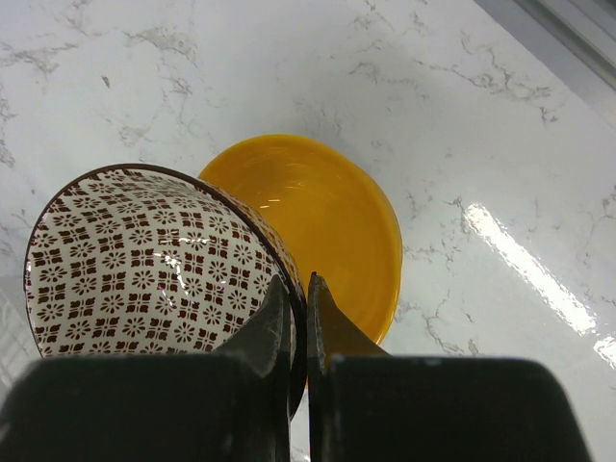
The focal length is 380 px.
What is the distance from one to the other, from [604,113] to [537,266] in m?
0.094

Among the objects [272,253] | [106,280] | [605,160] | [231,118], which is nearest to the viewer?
[272,253]

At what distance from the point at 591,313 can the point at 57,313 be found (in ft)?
0.930

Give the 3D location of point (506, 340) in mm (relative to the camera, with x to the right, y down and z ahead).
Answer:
(130, 70, 242)

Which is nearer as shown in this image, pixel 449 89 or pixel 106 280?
pixel 106 280

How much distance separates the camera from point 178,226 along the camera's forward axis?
16.5 centimetres

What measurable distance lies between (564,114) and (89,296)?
0.266m

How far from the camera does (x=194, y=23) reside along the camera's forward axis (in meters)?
0.287

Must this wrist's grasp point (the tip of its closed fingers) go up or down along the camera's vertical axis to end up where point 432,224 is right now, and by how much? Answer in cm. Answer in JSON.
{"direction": "up", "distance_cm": 2.5}

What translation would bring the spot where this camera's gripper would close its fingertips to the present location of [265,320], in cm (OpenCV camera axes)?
(-0.9, 0.2, -5.1)

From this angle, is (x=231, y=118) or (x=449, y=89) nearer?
(x=449, y=89)

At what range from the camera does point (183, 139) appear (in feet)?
0.998

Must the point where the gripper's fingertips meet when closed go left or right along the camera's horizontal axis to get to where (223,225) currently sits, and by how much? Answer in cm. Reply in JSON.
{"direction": "left", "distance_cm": 3.4}

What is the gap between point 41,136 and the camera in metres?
0.357

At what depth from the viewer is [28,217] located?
378 millimetres

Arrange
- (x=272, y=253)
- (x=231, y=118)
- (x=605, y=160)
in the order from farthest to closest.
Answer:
(x=231, y=118), (x=605, y=160), (x=272, y=253)

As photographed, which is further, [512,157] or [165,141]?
[165,141]

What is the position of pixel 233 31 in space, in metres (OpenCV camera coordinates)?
(-0.054, -0.149, 0.278)

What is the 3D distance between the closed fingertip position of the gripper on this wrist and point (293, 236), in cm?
6.5

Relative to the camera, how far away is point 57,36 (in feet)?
1.098

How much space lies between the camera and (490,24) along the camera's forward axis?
222 millimetres

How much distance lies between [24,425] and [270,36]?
285mm

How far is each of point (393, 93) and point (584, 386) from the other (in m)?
0.220

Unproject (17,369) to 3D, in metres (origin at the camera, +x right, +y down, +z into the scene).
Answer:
(-0.321, 0.153, 0.415)

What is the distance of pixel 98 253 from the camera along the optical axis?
0.517 feet

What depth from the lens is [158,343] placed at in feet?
0.549

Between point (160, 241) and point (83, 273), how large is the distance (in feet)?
0.110
